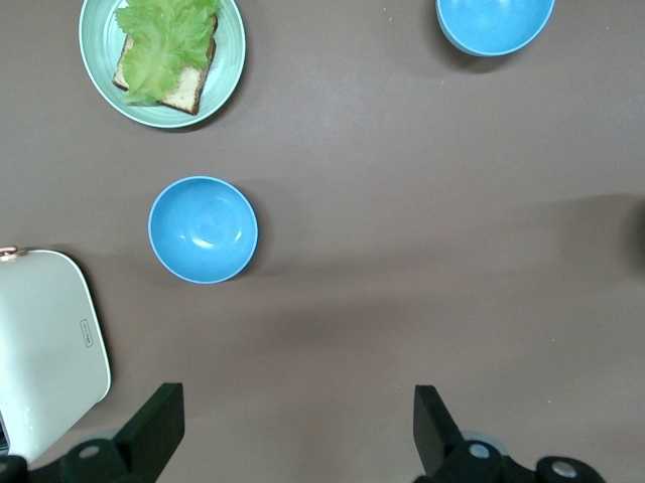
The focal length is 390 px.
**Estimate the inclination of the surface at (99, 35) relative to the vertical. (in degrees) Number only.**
59

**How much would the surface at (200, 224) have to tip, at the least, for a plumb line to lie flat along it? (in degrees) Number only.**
78

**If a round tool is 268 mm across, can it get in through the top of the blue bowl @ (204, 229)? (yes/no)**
no

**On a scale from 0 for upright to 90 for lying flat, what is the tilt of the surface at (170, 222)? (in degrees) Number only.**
43

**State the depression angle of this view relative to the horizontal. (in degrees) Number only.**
80

